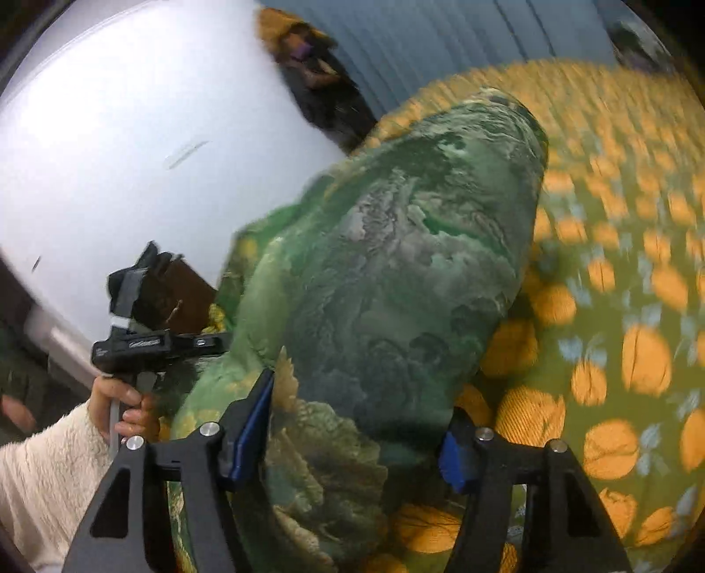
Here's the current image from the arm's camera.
**Question:** How far into the scene is pixel (503, 350), counting from the camera, in inches? No need to be exact.
**Answer:** 6

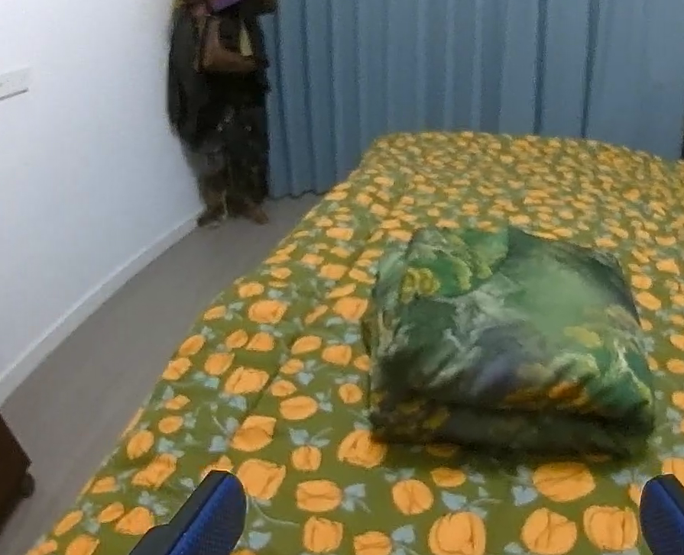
**Question:** How far into the scene is pixel (401, 52), counting from the camera, in inches? No need to be exact.
**Answer:** 89

